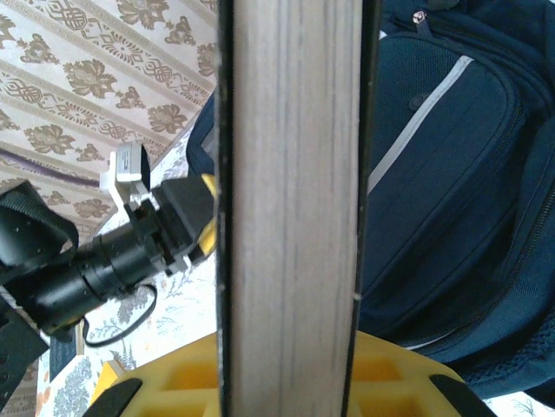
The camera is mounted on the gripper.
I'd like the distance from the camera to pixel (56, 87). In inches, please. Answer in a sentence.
From where the picture was taken, pixel (56, 87) is about 20.0 inches away.
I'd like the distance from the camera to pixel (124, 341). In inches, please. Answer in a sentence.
From where the picture was taken, pixel (124, 341) is about 21.9 inches away.
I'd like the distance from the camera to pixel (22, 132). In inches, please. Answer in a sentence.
From where the picture was taken, pixel (22, 132) is about 21.5 inches away.
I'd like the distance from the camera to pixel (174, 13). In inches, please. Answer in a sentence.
From where the picture was taken, pixel (174, 13) is about 18.9 inches away.
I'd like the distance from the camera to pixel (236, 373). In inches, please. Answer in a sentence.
From where the picture was taken, pixel (236, 373) is about 1.9 inches away.
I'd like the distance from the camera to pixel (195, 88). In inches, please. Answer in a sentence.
From where the picture was taken, pixel (195, 88) is about 23.0 inches away.
